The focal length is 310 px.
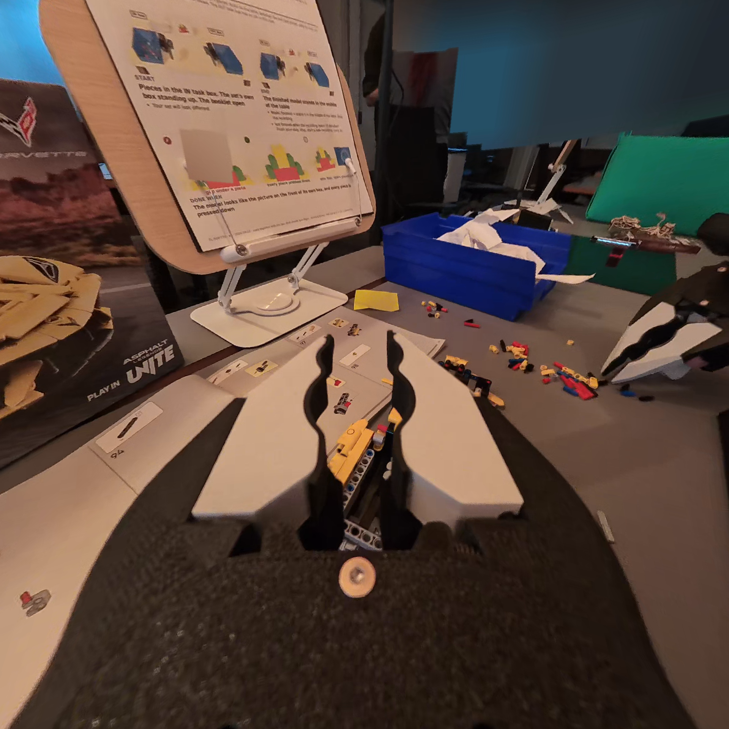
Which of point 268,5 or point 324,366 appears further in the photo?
point 268,5

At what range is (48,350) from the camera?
0.872 feet

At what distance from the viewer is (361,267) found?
0.688 meters

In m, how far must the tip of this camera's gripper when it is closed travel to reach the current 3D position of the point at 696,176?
1.397

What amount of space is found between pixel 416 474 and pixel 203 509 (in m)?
0.046

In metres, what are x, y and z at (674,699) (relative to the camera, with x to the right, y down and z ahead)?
(0.042, 0.045, 0.041)

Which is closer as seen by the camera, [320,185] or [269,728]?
[269,728]

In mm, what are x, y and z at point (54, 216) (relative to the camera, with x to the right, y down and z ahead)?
(-251, -119, 248)

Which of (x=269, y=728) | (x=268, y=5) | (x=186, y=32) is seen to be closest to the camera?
(x=269, y=728)

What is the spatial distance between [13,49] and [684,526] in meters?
5.077

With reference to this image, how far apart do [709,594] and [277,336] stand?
0.470 metres

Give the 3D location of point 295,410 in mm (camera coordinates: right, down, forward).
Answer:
(-20, 13, 89)

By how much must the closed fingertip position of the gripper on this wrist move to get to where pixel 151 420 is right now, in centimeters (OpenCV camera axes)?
(-20.3, 6.7, 13.9)

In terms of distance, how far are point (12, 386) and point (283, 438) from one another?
319mm

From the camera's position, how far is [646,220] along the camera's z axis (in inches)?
41.05

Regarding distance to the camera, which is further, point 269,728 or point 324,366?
point 324,366

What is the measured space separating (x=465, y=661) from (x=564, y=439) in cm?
32.5

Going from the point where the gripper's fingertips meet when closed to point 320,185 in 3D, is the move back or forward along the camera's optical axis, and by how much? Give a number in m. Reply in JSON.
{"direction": "forward", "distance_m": 0.265}

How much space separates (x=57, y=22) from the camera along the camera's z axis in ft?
0.783

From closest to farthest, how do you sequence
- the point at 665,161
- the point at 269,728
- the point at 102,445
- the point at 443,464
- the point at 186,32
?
the point at 269,728, the point at 443,464, the point at 102,445, the point at 186,32, the point at 665,161

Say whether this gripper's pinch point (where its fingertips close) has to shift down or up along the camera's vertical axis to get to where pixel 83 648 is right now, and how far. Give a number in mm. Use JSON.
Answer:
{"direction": "down", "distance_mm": 56}

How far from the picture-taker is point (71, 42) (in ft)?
0.802

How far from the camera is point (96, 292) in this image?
28.5 centimetres

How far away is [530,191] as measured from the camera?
239.7cm

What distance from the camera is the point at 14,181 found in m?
0.225

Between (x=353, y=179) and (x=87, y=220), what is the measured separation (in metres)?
0.333

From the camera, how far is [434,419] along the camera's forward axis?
0.086 metres
